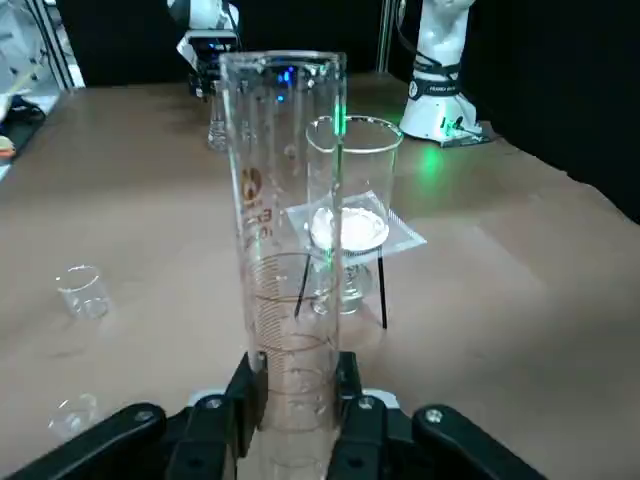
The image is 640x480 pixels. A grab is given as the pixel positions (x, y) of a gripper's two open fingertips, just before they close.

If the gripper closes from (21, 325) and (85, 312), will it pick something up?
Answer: No

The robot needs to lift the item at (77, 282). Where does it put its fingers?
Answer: [[57, 305], [111, 283]]

